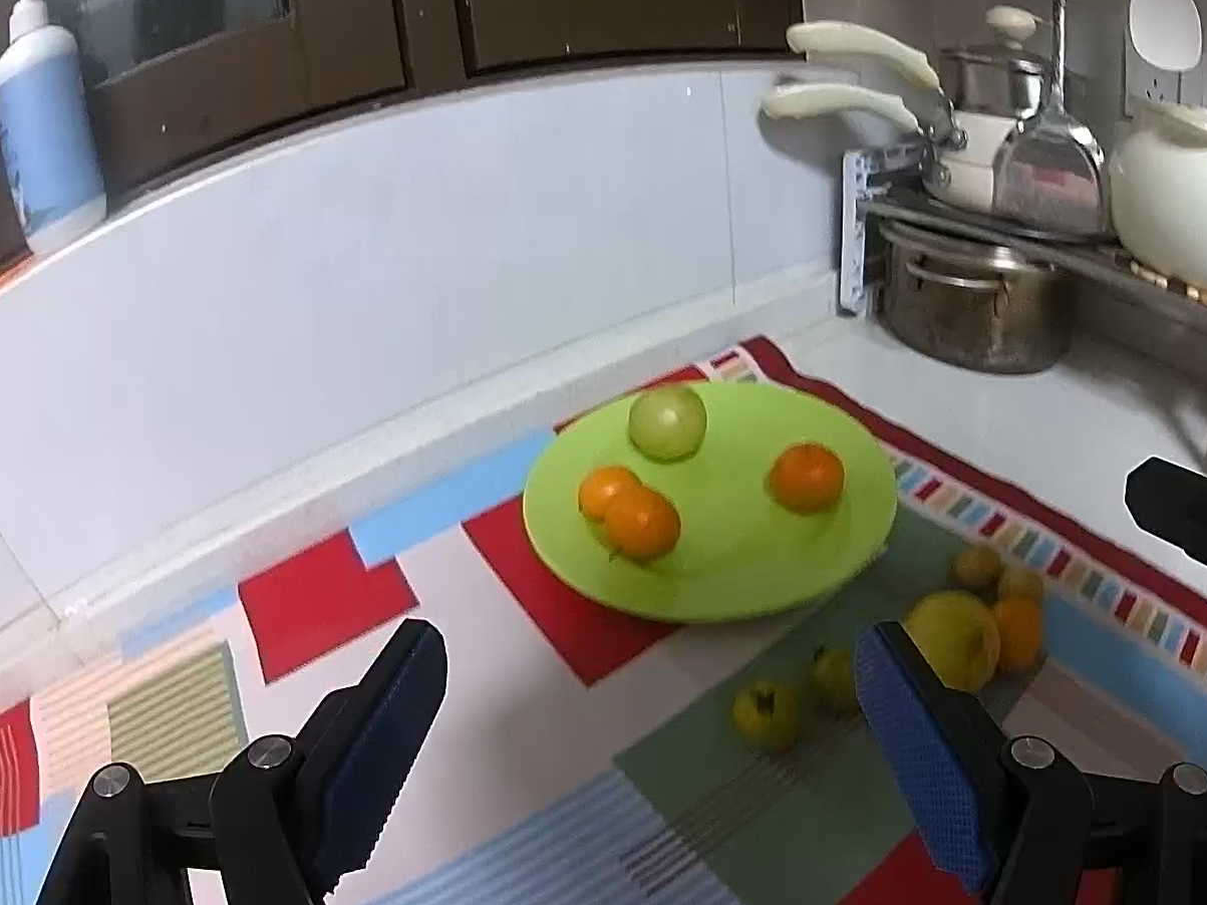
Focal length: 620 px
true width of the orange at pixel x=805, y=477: 4 centimetres.
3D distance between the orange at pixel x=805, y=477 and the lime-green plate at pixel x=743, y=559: 6 centimetres.
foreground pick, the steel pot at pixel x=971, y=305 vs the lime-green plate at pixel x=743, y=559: The lime-green plate.
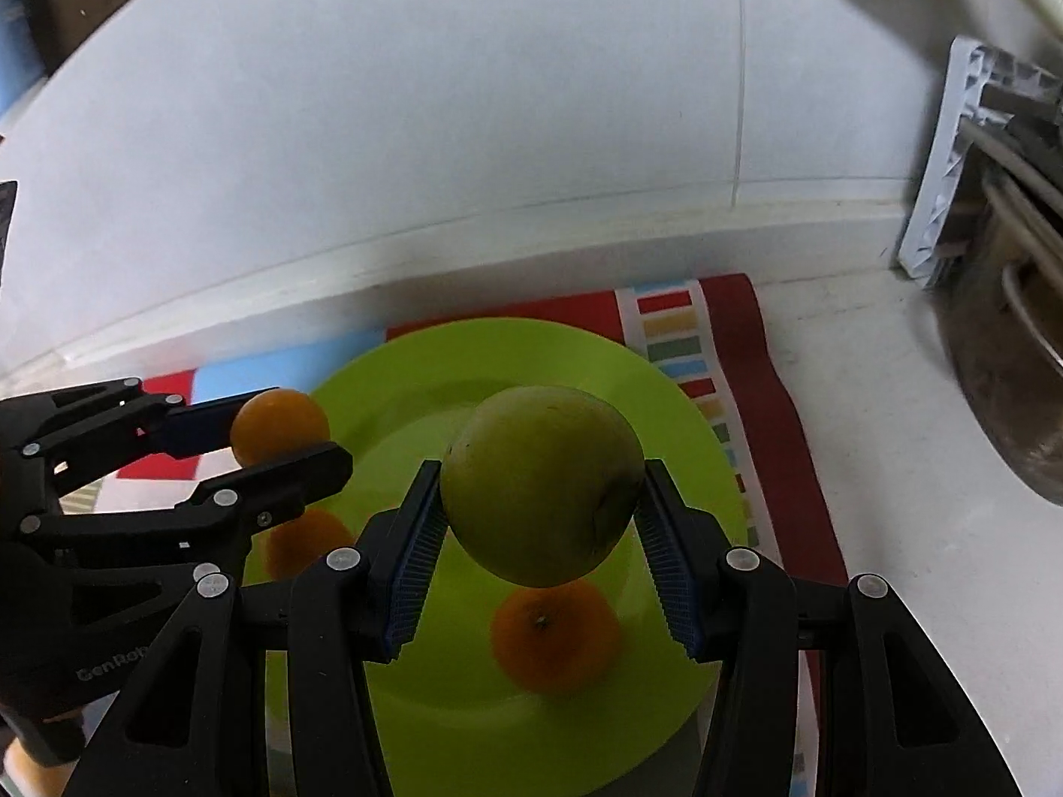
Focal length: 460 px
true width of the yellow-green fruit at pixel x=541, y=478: 4 centimetres.
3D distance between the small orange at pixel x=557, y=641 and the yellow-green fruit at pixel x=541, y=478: 7 centimetres.
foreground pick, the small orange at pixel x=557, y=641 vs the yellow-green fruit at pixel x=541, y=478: The yellow-green fruit.
